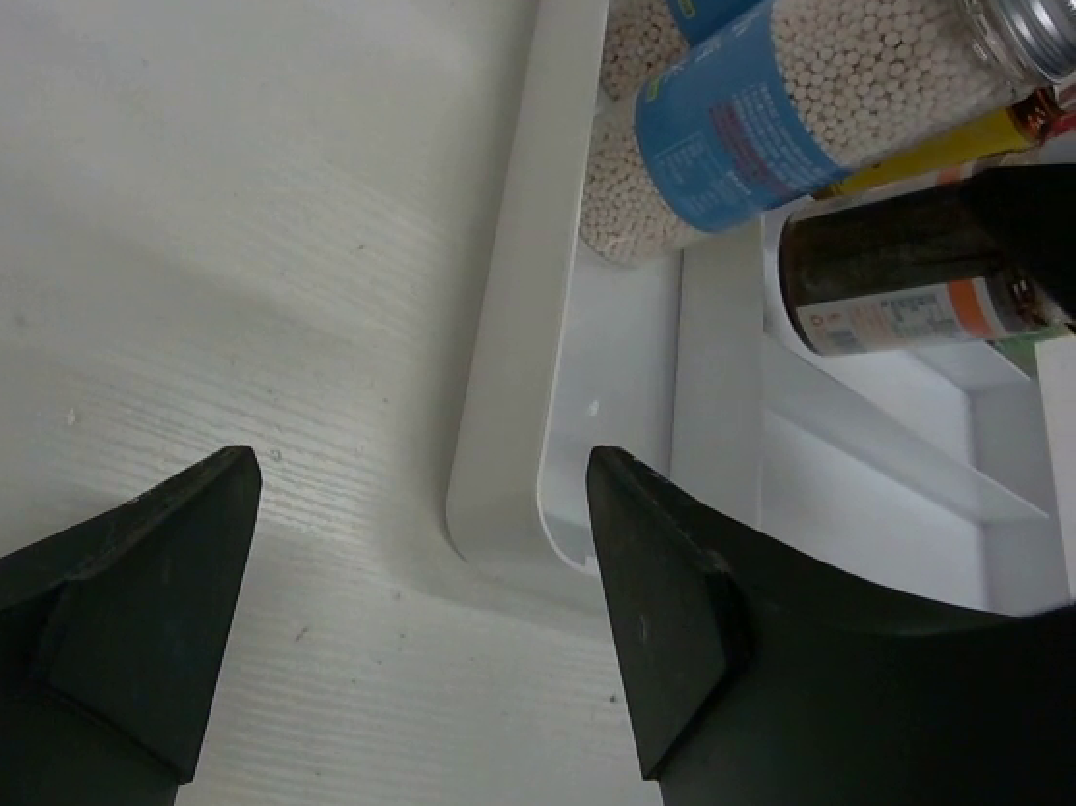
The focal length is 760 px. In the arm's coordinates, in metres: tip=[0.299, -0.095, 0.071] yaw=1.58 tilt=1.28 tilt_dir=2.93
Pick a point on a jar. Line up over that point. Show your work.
Jar: pixel (935, 20)
Spot straight below the gripper: (292, 505)
Offset right in the picture ~ 0.097 m
Offset up in the picture ~ 0.105 m
Picture right, in the arm's axes = (cos(yaw), sin(yaw)) = (cos(1.58), sin(1.58)) = (-0.009, 1.000)
Picture up, in the arm's axes = (-sin(yaw), cos(yaw)) = (-1.000, -0.009)
Move = offset right * picture right + offset up * picture up = 0.097 * (-0.009, 1.000) + 0.105 * (-1.000, -0.009) = (-0.106, 0.096) m
Goal = tip + move = (0.299, -0.095) + (-0.106, 0.096) = (0.193, 0.001) m
Distance to move = sqrt((-0.106)**2 + 0.096**2) = 0.143 m
Lined up already (within 0.02 m)? 0.143 >= 0.02, so no
